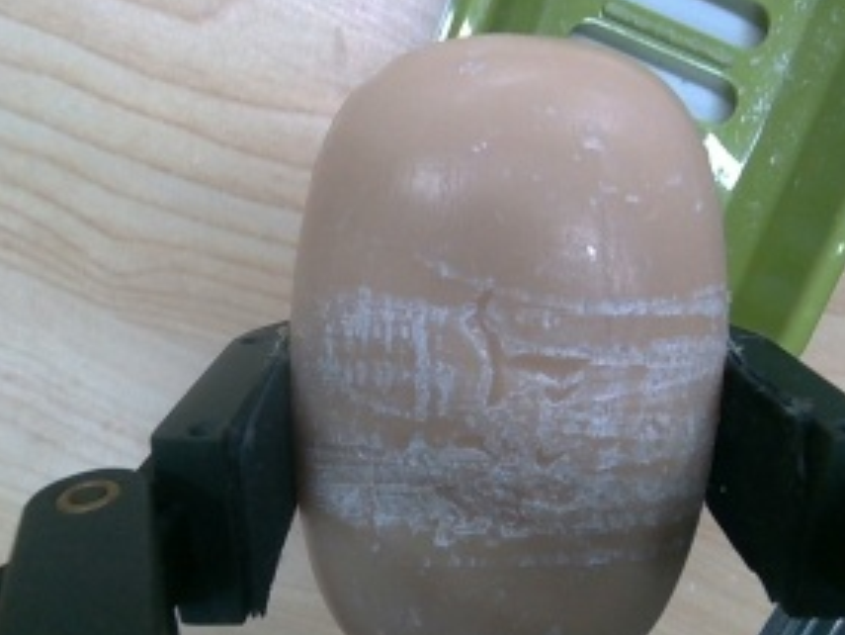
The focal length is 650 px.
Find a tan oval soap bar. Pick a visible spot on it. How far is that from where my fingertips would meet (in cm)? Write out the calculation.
Where the fingertips would meet: pixel (509, 384), depth ~ 11.2 cm
Tan oval soap bar: pixel (508, 318), depth ~ 6.9 cm
Forward = object depth - fingertip depth = 6.9 - 11.2 = -4.3 cm
Right of the fingertips ~ -0.4 cm
Down from the fingertips ~ -0.9 cm
Distance = sqrt(forward**2 + right**2 + down**2) = sqrt((-4.3)**2 + (-0.4)**2 + (-0.9)**2) = 4.4 cm
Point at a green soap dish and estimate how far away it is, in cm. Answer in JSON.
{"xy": [802, 69], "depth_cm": 14.8}
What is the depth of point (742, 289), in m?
0.15
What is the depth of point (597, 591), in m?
0.08
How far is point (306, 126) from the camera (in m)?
0.15
